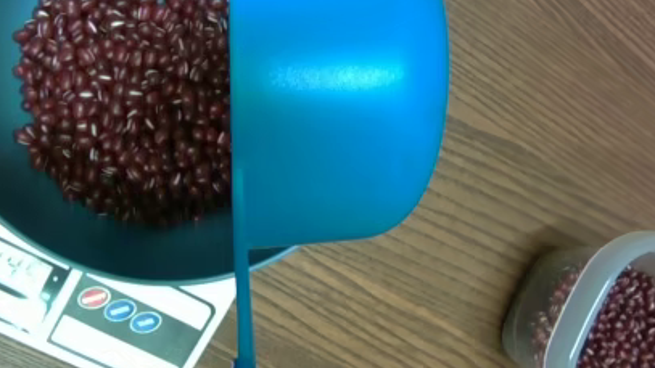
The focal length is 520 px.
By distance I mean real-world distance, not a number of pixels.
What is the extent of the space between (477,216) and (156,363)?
0.692 ft

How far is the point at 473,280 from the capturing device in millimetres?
339

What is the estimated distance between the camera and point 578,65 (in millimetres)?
358

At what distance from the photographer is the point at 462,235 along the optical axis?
0.335 metres

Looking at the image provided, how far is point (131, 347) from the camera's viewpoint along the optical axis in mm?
254

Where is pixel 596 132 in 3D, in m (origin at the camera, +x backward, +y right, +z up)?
(-0.365, 0.173, 0.032)

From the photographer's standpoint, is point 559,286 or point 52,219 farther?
point 559,286

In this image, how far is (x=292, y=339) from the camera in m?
0.300

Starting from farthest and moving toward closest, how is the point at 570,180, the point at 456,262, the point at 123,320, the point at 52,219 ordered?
the point at 570,180
the point at 456,262
the point at 123,320
the point at 52,219

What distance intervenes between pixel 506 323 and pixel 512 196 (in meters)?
0.081

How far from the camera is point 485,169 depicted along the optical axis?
338 mm

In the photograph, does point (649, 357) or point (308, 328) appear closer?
point (308, 328)

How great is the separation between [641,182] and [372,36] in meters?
0.324

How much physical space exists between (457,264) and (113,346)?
210 mm

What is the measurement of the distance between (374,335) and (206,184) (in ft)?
0.511

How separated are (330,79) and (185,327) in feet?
0.603

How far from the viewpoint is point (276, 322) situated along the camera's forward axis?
0.296 meters

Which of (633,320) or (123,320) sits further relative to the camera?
(633,320)

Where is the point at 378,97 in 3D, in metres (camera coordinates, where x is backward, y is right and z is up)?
(-0.127, 0.012, 0.020)

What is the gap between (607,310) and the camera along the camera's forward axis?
33.7 centimetres

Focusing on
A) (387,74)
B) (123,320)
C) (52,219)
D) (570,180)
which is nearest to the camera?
(387,74)

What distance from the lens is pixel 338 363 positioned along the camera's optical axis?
31.0 centimetres

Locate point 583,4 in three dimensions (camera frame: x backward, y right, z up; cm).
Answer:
(-35.8, 15.9, 11.2)
